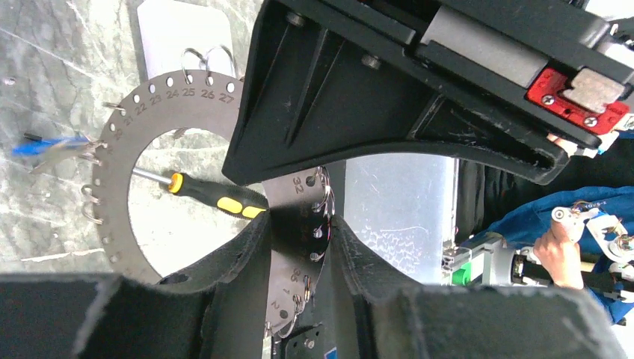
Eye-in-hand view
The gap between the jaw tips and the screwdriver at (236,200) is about 0.165 metres.
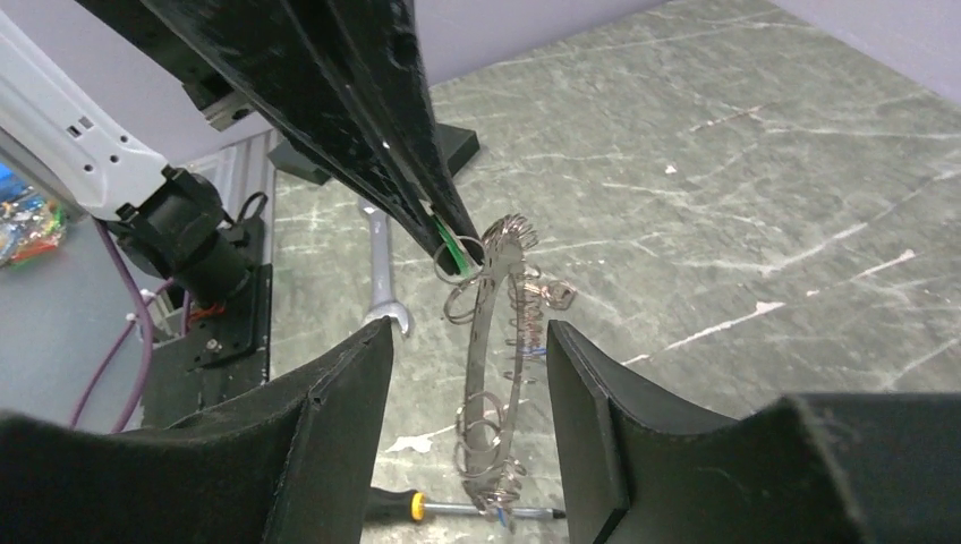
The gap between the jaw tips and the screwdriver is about 0.243 metres.
